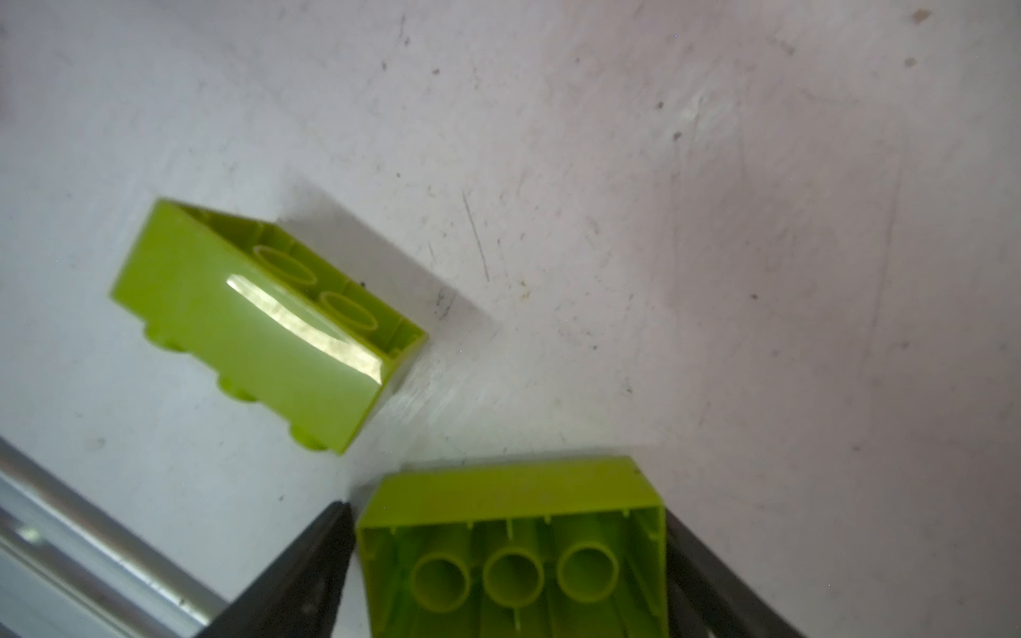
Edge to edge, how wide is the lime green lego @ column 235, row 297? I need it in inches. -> roughly 1.9 inches
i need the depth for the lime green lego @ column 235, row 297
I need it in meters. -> roughly 0.062 meters
